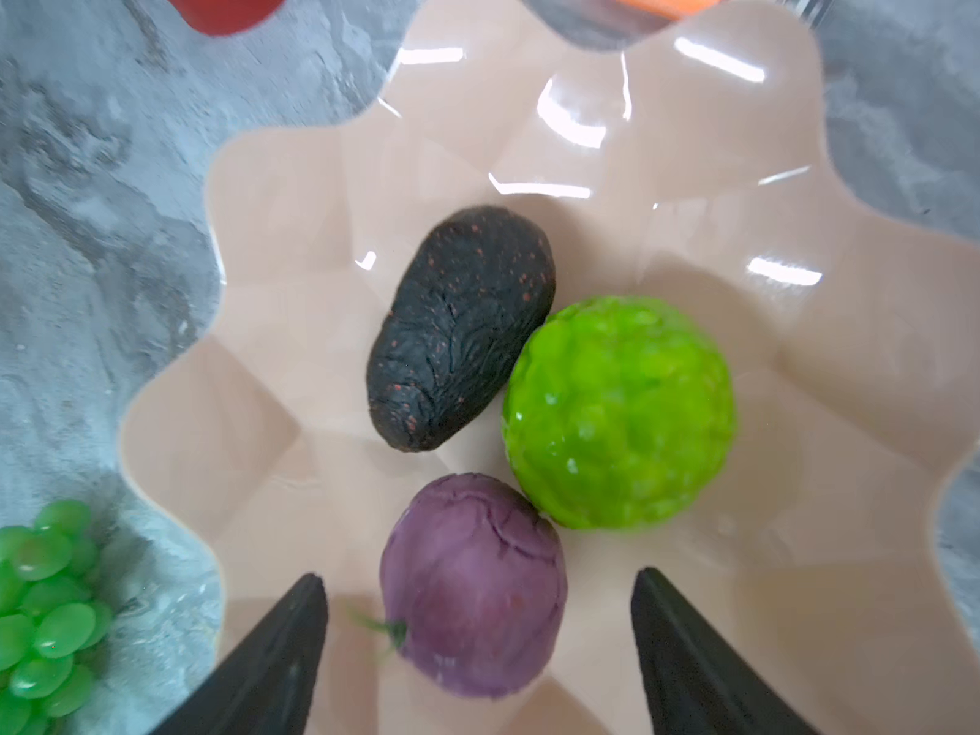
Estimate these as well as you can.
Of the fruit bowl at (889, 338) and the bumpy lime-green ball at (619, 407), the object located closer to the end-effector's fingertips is the bumpy lime-green ball.
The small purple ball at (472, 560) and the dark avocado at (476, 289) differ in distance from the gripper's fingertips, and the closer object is the small purple ball.
